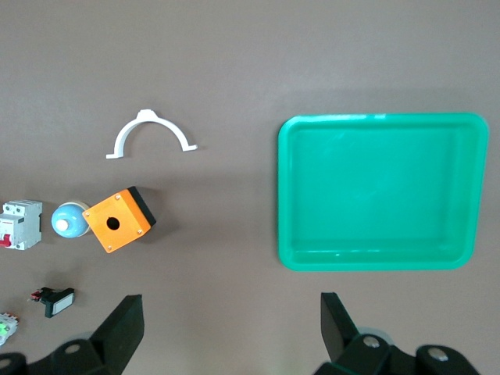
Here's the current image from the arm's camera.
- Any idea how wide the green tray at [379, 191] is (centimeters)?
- around 33.7 centimeters
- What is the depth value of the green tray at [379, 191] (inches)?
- around 20.6 inches
